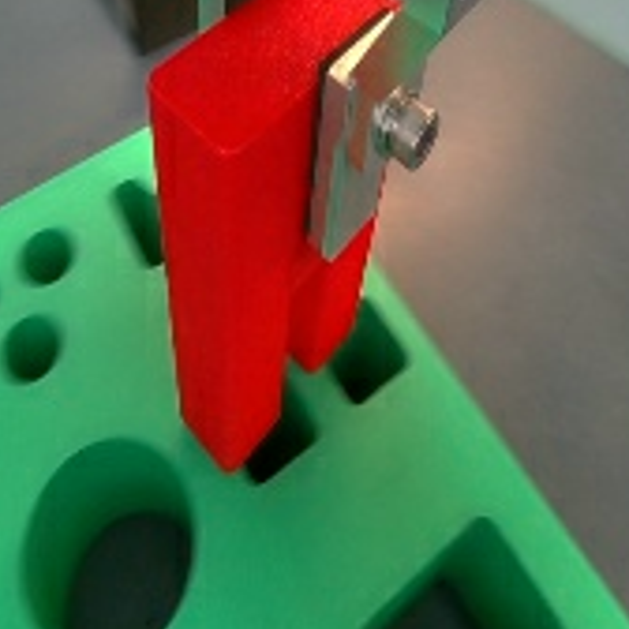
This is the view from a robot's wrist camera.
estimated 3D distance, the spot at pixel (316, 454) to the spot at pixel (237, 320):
6.8 cm
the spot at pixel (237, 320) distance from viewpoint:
13.6 cm
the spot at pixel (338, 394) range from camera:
20.3 cm
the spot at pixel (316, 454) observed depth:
19.3 cm
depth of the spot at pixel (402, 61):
11.5 cm
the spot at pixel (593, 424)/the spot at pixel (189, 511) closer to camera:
the spot at pixel (189, 511)
